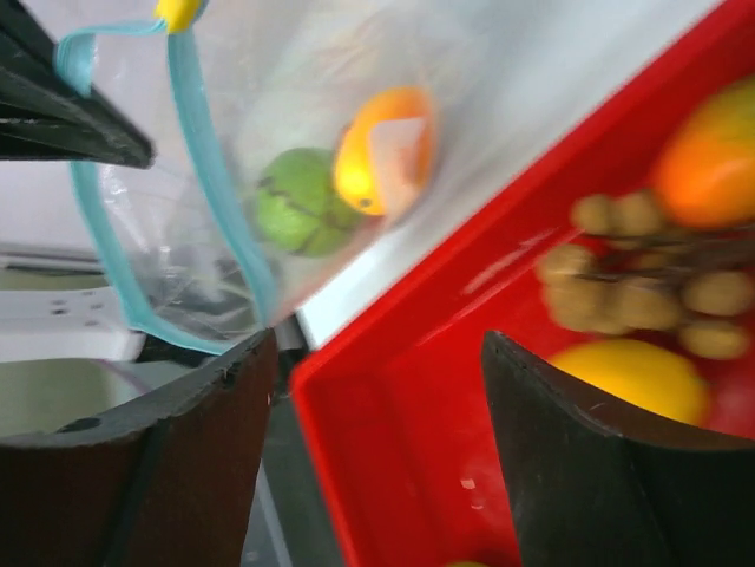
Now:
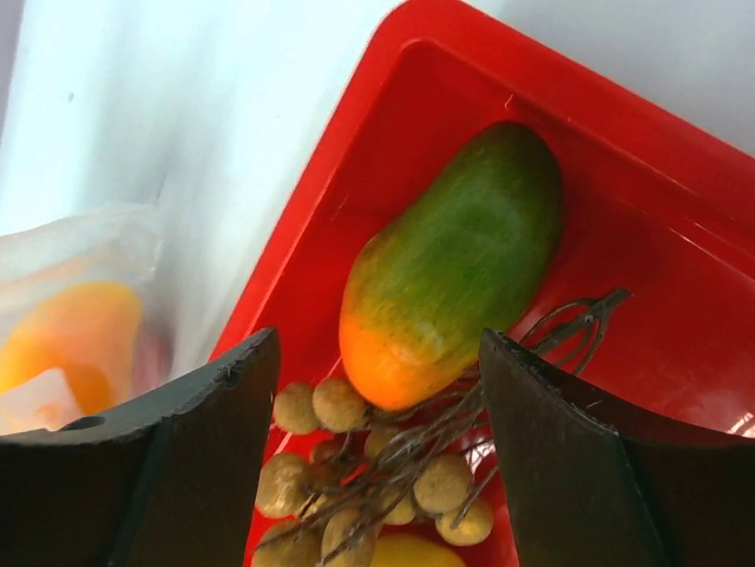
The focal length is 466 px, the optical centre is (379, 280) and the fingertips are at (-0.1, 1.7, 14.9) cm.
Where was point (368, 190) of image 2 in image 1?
out of view
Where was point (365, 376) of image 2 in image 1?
[694, 185]
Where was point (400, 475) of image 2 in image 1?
[692, 268]
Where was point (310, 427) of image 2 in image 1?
[606, 227]
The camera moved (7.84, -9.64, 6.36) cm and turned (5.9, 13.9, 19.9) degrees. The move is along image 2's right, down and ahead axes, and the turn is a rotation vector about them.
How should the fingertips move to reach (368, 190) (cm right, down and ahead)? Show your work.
In image 1: out of view, so can't triangulate
Depth by eye ≈ 18.0 cm
Right of the camera = (x - centre x) * depth / focal length = (368 - 379) * 18.0 / 466 = -0.4 cm
Down from the camera = (y - centre y) * depth / focal length = (190 - 280) * 18.0 / 466 = -3.5 cm
From the fingertips = (right, down, depth) - fingertips = (-0.4, -3.5, 18.0) - (-0.1, 1.7, 14.9) = (-0.3, -5.2, 3.1) cm
If I closed now, would that point be between the fingertips? no
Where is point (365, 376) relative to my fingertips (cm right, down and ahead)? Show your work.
In image 1: (694, 185)
Lens distortion: small
With the camera's turn undone = (694, 185) rotated by (-5.9, -13.9, -19.9) degrees = (512, 171)
Parallax in y = 171 - 376 = -205 px
Pixels from centre = 171 - 280 = -109 px
Depth = (focal length * move down - pixels from centre * move ahead) / parallax = (466 * (-9.64) - (-109) * 6.36) / (-205) = (-4492.24 - (-693.24)) / (-205) = -3799 / (-205) = 18.5 cm
Right of the camera = (x - centre x) * depth / focal length = (365 - 379) * 18.5 / 466 = -0.6 cm
Down from the camera = (y - centre y) * depth / focal length = (376 - 280) * 18.5 / 466 = 3.8 cm
From the fingertips = (right, down, depth) - fingertips = (-0.6, 3.8, 18.5) - (-0.1, 1.7, 14.9) = (-0.5, 2.1, 3.6) cm
If I closed now, would that point be between the fingertips? no
